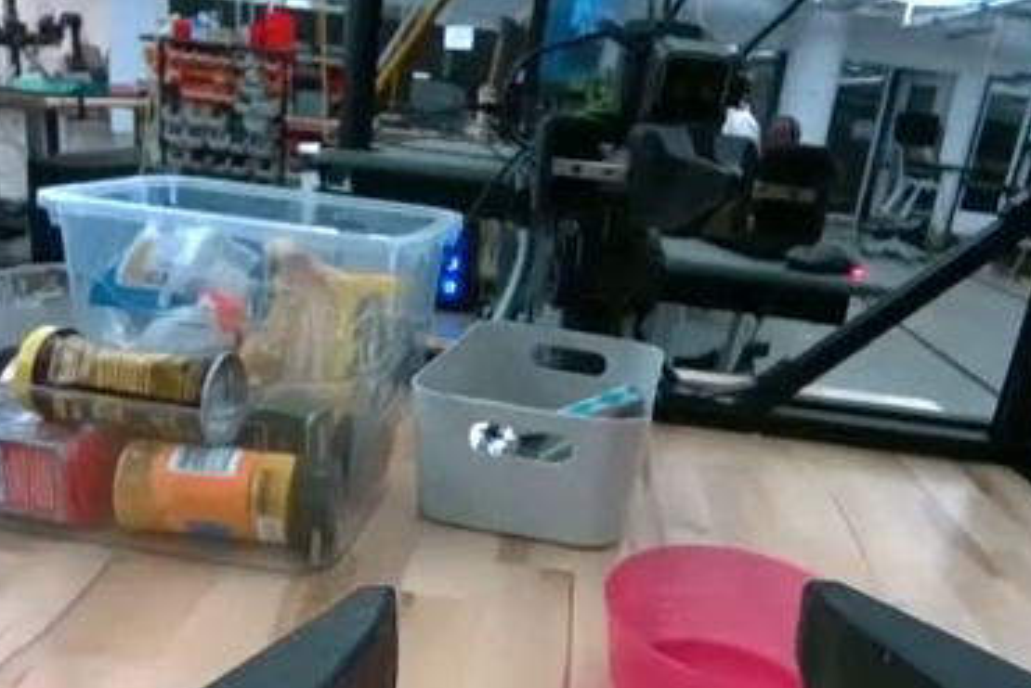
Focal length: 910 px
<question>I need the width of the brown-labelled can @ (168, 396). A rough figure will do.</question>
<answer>Roughly 4 centimeters.</answer>
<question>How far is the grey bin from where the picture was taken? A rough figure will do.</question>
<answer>Roughly 52 centimeters.</answer>
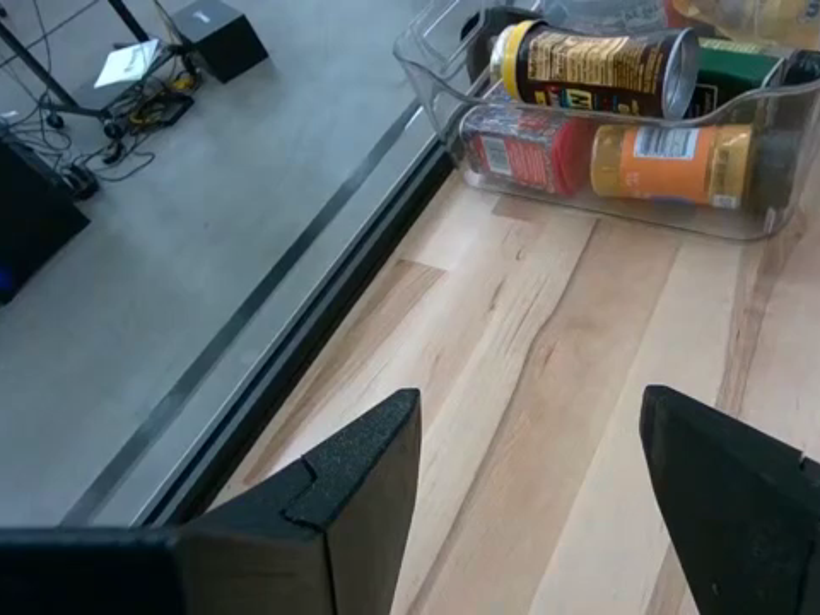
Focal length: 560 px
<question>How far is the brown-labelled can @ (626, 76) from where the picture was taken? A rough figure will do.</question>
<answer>Roughly 30 centimeters.</answer>
